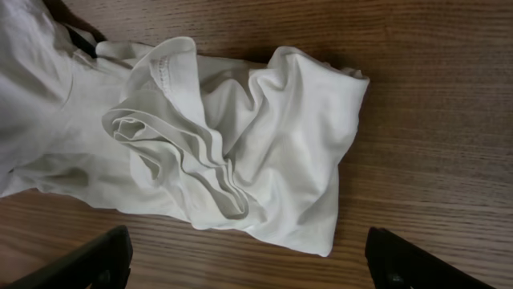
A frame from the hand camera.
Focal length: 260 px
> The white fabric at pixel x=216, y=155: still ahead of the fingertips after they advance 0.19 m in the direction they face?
No
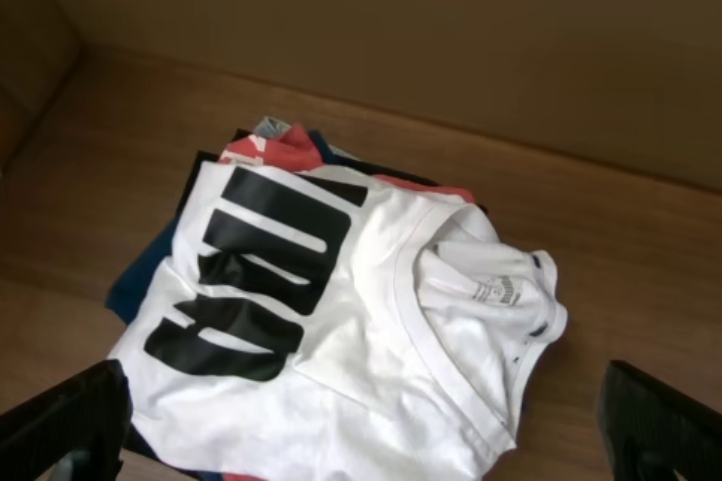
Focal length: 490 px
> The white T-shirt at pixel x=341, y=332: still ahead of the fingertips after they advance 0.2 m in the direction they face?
No
